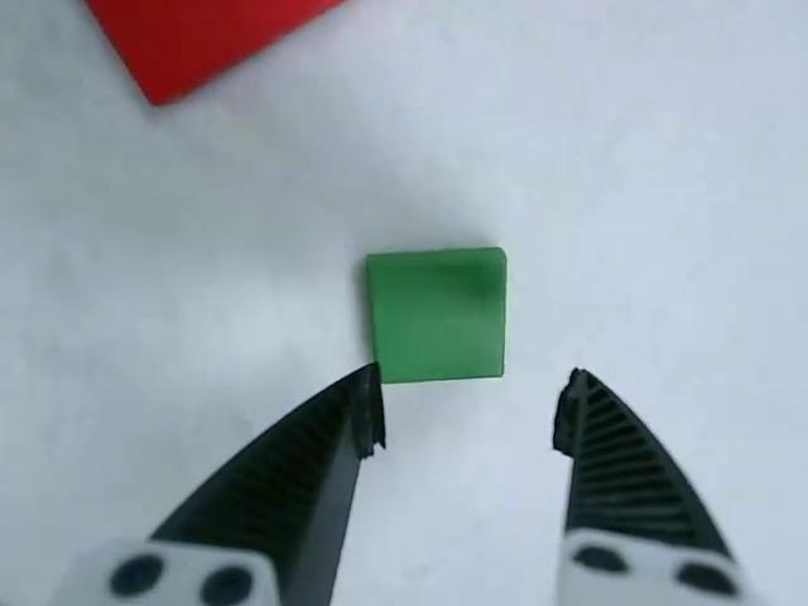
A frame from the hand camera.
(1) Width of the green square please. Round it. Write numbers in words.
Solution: Four centimetres
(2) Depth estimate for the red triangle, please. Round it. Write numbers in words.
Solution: Twelve centimetres
